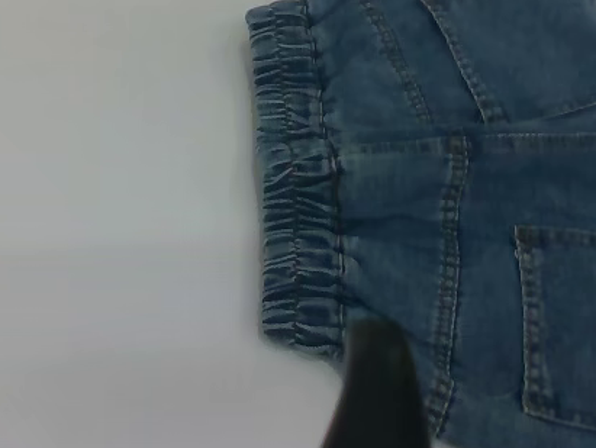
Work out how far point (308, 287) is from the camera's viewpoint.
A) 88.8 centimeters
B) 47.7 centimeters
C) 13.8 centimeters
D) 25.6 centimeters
B
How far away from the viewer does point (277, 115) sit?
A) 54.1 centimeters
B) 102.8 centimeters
A
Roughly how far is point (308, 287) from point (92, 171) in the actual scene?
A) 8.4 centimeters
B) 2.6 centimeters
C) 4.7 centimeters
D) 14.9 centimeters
D
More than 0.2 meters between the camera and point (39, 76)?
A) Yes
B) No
A
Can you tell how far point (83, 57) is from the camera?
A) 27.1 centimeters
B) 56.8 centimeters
B
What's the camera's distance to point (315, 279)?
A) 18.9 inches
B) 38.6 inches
A
